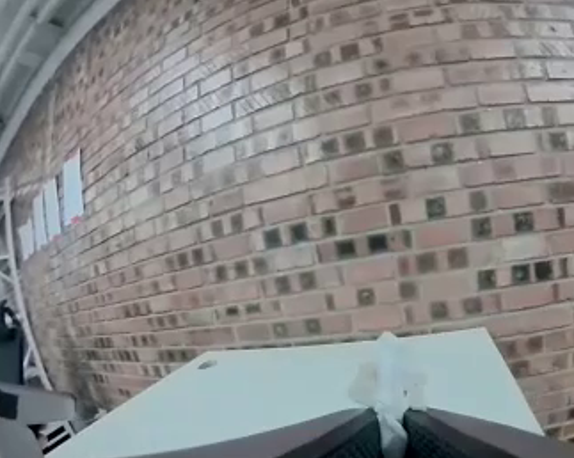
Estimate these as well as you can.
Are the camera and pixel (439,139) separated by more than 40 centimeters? Yep
